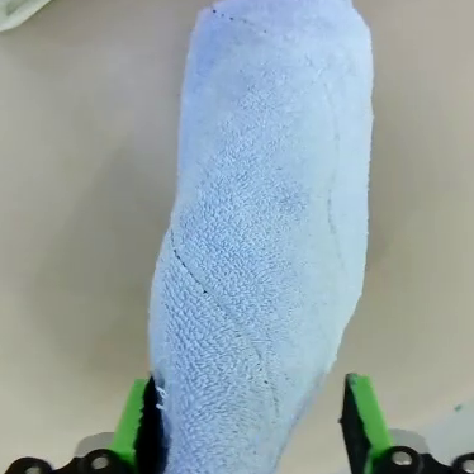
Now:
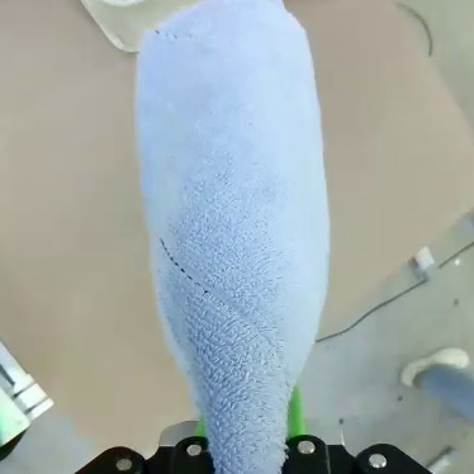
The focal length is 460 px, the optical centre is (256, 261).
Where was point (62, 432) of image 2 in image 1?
hidden
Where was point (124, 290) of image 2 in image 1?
[23, 399]
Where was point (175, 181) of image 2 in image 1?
moved
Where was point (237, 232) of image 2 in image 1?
moved
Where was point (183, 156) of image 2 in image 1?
moved
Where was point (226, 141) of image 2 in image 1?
moved
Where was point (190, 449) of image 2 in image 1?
on the gripper
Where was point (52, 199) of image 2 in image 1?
out of view
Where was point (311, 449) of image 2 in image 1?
on the gripper
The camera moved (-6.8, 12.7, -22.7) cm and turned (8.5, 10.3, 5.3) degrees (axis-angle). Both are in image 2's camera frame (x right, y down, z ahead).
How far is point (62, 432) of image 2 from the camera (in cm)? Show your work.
Match in image 1: hidden, so can't triangulate
Estimated depth: about 136.6 cm
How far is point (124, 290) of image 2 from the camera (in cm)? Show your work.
Match in image 1: (23, 399)
Lens distortion: too large to triangulate
Estimated depth: about 46.9 cm
